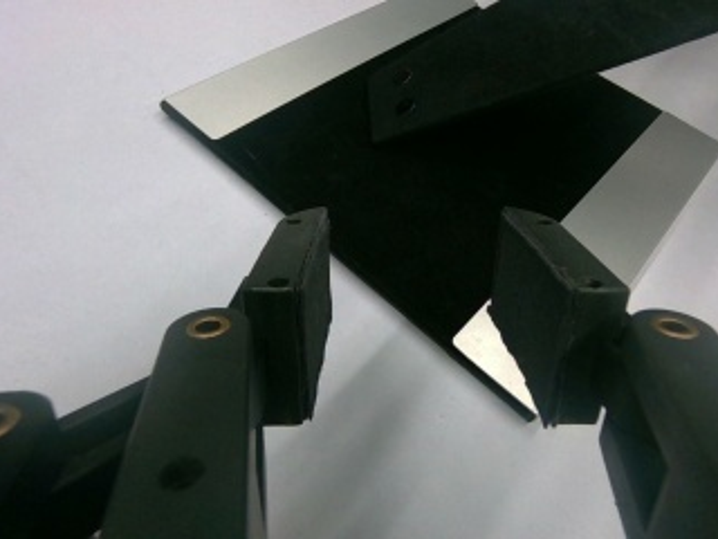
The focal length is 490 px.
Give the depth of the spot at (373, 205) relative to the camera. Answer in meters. About 0.163 m.
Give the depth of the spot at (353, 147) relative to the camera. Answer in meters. About 0.179 m.
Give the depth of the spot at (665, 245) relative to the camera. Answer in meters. About 0.169 m.
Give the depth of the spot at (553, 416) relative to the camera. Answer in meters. About 0.080 m.
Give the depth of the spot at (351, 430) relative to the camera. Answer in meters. About 0.122 m.
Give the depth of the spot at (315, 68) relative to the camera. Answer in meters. About 0.206 m.
